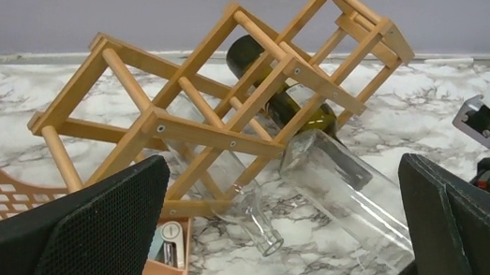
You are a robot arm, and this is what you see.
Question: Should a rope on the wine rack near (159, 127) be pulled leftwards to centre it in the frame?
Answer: no

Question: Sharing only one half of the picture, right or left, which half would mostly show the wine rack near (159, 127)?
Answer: left

